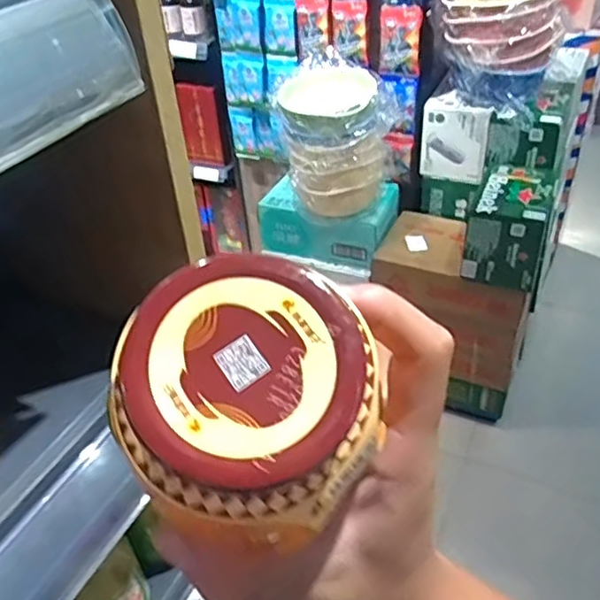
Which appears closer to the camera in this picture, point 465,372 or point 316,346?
point 316,346

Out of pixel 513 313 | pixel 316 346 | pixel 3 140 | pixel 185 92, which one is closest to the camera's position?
pixel 316 346

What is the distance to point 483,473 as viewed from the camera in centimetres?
178.8

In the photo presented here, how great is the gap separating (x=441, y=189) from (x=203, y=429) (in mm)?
1711

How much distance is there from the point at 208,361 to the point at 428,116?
164.3 cm

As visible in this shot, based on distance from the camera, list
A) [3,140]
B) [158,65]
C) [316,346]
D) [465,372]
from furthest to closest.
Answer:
[465,372] > [158,65] > [3,140] > [316,346]

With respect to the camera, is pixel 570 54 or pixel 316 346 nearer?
pixel 316 346

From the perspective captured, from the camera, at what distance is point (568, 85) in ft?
5.678

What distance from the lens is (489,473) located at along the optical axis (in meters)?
1.790

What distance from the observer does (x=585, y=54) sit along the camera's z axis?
1.874m

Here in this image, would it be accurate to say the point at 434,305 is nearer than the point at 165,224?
No

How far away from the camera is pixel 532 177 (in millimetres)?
1575

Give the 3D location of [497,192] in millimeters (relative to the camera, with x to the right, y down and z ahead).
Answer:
(482, -262, 1519)

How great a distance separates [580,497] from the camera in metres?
1.740

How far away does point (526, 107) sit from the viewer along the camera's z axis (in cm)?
156.5

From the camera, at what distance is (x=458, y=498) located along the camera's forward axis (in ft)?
5.742

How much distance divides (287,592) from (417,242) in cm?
158.4

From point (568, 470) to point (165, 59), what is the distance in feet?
5.937

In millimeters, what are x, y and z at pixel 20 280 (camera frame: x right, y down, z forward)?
(-195, -14, 434)

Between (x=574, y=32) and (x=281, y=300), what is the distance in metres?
2.139

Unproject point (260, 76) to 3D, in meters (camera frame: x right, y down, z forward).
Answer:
(-0.115, -0.652, 1.817)

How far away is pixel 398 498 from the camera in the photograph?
8.50 inches

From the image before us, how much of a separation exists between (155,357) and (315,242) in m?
1.605
